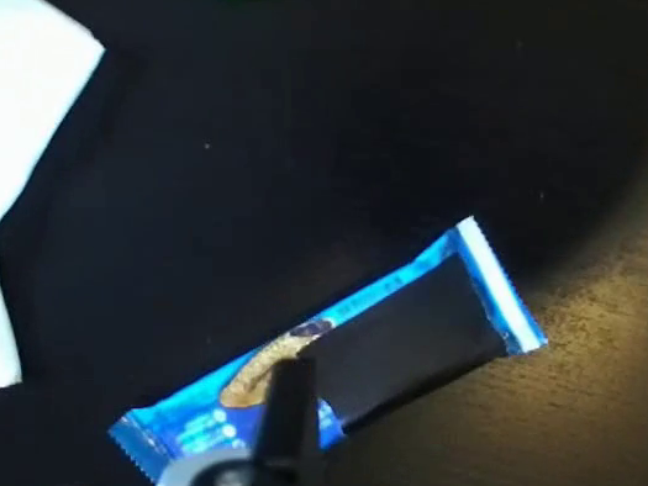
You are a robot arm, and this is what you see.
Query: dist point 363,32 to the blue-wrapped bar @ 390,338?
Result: Around 10.3 centimeters
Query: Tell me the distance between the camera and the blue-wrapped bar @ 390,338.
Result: Around 30.7 centimeters
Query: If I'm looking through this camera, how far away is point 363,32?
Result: Around 30.2 centimeters
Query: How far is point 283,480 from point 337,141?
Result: Around 20.1 centimeters
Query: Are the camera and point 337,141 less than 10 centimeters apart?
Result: Nope
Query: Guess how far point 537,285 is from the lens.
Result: Around 31.1 centimeters
